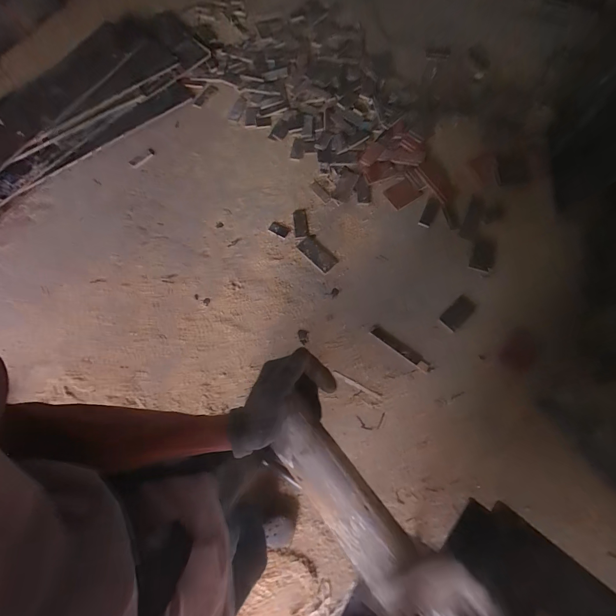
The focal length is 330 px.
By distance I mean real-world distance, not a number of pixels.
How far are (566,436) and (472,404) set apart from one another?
1.158 ft

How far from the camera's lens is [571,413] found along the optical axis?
51.09 inches

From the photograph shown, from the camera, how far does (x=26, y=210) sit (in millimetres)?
1782

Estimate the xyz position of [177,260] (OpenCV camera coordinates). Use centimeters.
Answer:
(-66.8, -24.2, 166.1)

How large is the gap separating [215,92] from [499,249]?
1.889 metres

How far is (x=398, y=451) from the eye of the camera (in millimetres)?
1349

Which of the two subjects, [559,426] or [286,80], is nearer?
[559,426]

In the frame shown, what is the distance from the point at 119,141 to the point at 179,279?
104.5cm

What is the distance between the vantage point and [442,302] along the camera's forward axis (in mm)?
1538

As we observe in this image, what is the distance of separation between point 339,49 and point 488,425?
2.411 meters

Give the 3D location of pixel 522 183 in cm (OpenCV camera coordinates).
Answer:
(115.3, -67.0, 174.8)

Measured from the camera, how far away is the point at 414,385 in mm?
1426

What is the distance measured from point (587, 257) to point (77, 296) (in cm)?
245.6

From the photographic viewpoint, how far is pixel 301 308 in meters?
1.571

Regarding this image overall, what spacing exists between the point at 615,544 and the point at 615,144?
1709mm

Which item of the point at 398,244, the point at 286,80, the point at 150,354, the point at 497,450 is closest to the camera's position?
the point at 497,450

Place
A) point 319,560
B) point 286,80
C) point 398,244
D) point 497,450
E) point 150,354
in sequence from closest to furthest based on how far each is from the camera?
1. point 319,560
2. point 497,450
3. point 150,354
4. point 398,244
5. point 286,80

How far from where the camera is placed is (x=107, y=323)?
1593 millimetres

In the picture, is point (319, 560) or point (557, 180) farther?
point (557, 180)

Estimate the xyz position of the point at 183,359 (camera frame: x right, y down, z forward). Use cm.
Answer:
(-56.8, 23.6, 148.8)

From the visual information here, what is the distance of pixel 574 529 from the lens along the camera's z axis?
1256mm

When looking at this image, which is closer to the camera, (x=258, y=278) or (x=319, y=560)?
(x=319, y=560)

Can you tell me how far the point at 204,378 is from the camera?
1457 mm
